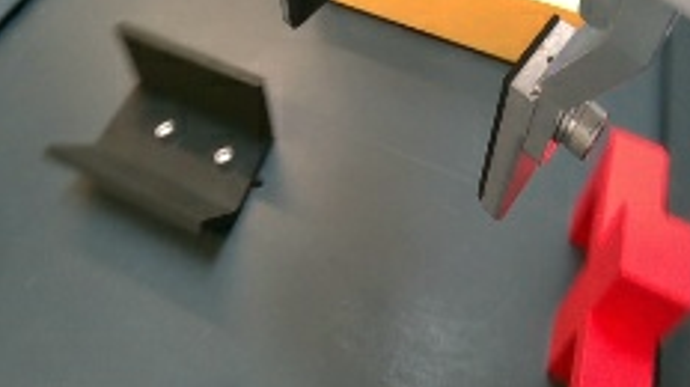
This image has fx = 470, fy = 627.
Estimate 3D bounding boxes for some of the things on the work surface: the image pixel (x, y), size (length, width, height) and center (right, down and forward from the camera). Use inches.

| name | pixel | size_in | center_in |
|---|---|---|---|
| black metal bracket | [194, 135] | [4.7, 3.5, 1.8] | [-4.8, -1.1, 12.9] |

